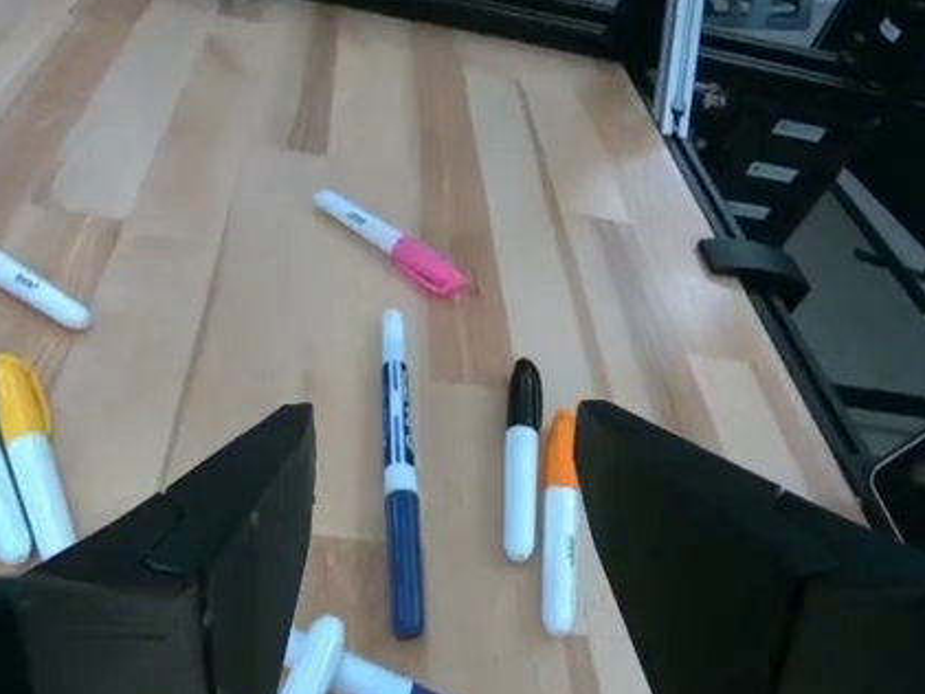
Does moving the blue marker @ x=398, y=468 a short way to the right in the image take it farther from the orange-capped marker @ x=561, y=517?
no
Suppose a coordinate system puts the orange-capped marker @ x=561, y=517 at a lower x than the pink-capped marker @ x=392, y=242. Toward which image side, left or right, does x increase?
left
